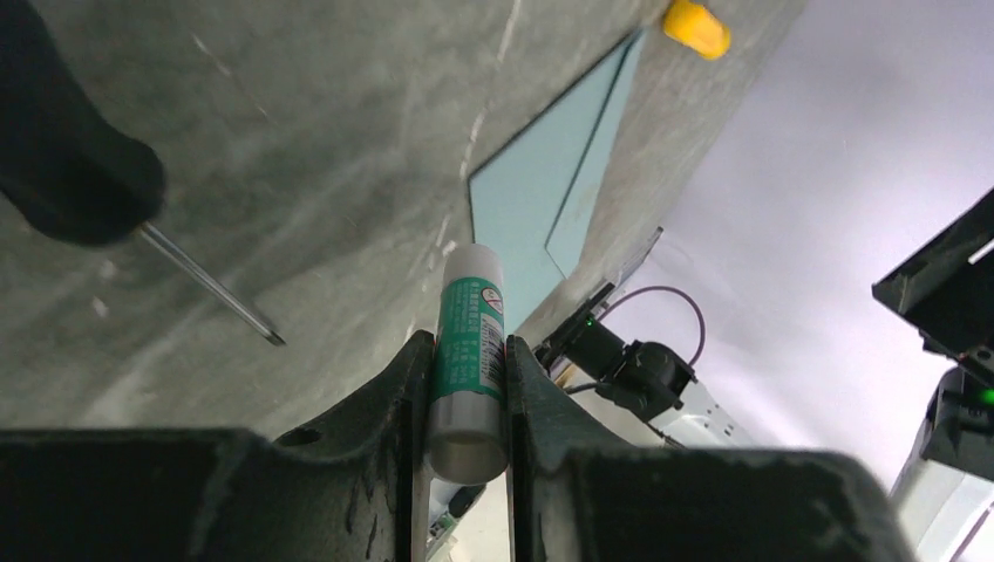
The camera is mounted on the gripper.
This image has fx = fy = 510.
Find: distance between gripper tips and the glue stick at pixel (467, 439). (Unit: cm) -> About 4.4 centimeters straight-line.
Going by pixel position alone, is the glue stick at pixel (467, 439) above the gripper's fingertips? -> No.
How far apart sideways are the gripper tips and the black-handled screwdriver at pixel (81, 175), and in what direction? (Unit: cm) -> 4.6 centimeters to the left or so.
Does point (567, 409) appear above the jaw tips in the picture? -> No.
